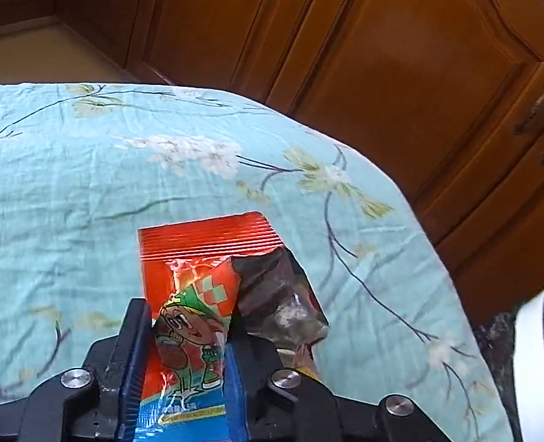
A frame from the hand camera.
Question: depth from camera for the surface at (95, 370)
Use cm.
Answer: 7.6cm.

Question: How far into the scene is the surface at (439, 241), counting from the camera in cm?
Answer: 65.9cm.

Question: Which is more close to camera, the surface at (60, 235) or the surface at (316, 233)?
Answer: The surface at (60, 235).

